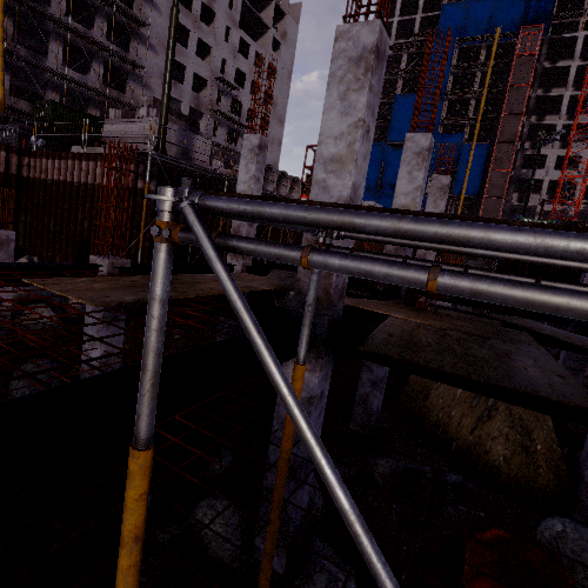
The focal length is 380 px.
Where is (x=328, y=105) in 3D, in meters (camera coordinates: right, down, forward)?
(0.47, -2.67, 5.30)

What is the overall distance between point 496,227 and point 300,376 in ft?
6.95

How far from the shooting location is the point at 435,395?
13.4 meters

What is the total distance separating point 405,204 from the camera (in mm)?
9779

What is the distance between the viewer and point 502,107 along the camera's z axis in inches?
2502

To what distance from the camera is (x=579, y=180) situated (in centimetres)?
5674

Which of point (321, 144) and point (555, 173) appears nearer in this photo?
point (321, 144)

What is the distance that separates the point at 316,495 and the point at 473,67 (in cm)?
7686

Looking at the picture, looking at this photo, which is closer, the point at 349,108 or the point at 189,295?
the point at 349,108

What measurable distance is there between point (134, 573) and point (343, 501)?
1.14 m

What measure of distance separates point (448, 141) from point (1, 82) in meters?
59.4

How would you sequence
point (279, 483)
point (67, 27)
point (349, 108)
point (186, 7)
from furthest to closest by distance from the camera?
point (186, 7) → point (67, 27) → point (349, 108) → point (279, 483)

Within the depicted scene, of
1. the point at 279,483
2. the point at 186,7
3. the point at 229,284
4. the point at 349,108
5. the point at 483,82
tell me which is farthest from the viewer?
the point at 483,82

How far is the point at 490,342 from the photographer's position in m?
6.15

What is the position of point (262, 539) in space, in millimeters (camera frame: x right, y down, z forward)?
(-547, 4039, 6302)

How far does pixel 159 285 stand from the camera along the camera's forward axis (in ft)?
4.53

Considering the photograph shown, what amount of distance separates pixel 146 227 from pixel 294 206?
555 inches

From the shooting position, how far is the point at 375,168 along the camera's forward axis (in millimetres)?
67225

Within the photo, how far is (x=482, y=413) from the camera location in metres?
11.1

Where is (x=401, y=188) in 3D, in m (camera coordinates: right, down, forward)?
(2.69, -2.69, 9.78)

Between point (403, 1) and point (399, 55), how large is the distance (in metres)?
13.3

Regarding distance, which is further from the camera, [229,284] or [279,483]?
[279,483]

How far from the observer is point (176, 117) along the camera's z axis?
1900 centimetres
